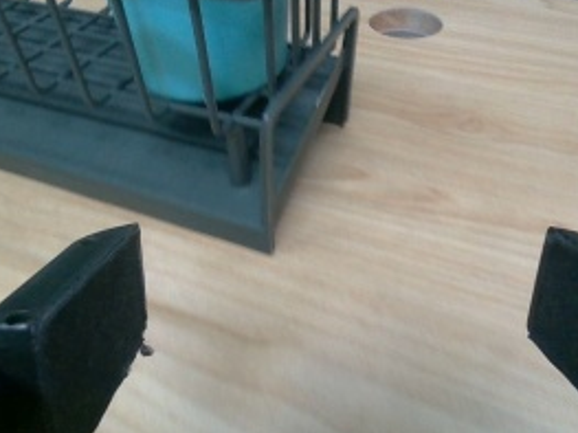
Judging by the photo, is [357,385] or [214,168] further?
[214,168]

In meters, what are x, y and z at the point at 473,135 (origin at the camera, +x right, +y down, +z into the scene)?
(0.091, -0.040, 0.236)

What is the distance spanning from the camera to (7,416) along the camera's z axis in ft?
0.206

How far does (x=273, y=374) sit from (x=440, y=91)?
189 mm

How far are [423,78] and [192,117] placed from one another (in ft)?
0.476

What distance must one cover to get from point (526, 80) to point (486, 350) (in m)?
0.184

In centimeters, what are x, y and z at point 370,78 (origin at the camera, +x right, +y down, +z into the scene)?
(4.7, -8.0, 28.0)

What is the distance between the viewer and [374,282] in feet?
0.574

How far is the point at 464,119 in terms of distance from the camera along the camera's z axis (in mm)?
247

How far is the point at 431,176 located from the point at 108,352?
6.75 inches

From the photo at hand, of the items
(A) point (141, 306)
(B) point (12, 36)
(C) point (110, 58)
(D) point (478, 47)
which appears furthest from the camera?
(D) point (478, 47)

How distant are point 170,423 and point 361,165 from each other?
0.137 metres

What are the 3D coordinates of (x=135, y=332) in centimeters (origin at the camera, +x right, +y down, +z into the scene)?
(-2.8, 2.1, 8.7)

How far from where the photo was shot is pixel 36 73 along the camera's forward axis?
229mm

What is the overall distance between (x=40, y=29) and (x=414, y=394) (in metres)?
0.246

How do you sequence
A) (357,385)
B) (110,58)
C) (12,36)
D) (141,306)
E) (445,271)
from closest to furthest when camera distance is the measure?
(141,306)
(357,385)
(445,271)
(12,36)
(110,58)

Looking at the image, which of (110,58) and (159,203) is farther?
(110,58)

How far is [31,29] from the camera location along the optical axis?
24.8cm

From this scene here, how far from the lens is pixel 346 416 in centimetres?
14.1

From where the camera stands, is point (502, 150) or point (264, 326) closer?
point (264, 326)

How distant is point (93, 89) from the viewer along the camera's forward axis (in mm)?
216

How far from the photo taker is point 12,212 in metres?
0.207

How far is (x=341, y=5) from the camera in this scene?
0.355 m
